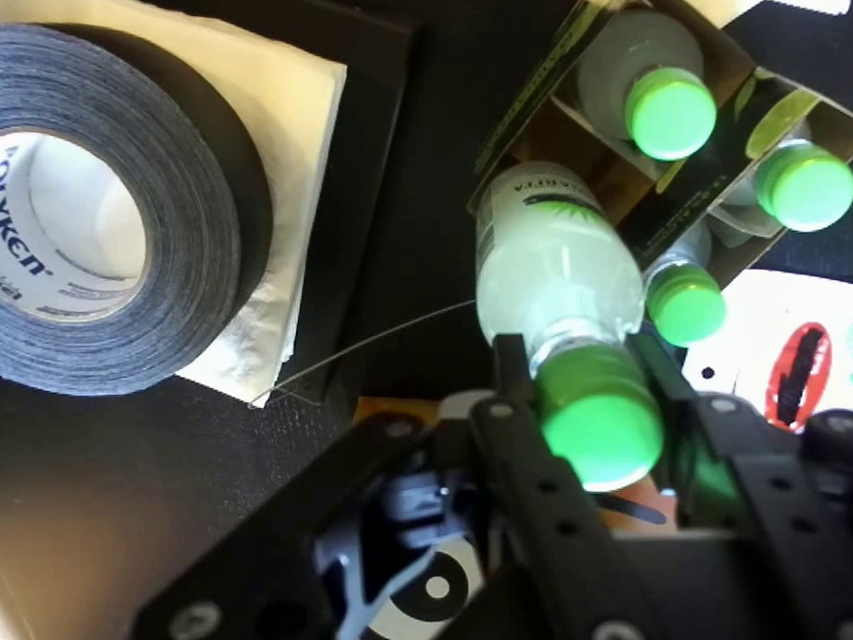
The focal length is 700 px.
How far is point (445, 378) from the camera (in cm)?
45.3
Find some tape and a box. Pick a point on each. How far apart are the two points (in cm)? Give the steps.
Tape: at (27, 114), depth ~ 26.6 cm
Box: at (657, 195), depth ~ 24.8 cm
Offset across the image ~ 23.7 cm
Depth offset = 26.6 - 24.8 = 1.8 cm
Total distance = sqrt(offset across the image**2 + depth offset**2) = sqrt(23.7**2 + 1.8**2) = 23.8 cm
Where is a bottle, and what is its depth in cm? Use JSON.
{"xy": [643, 95], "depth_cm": 21.4}
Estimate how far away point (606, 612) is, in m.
0.073
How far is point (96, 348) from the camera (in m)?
0.304
